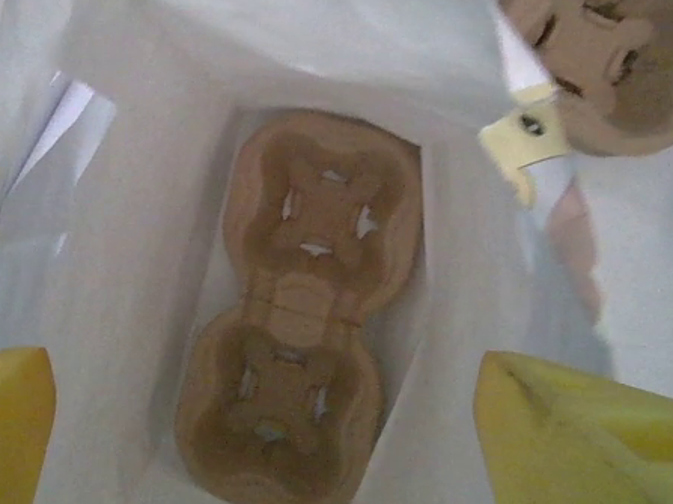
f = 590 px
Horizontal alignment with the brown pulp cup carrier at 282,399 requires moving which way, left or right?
Right
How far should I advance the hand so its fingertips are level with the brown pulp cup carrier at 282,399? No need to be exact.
About 18 cm
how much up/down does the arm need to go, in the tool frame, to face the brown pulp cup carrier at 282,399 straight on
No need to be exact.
Down 21 cm
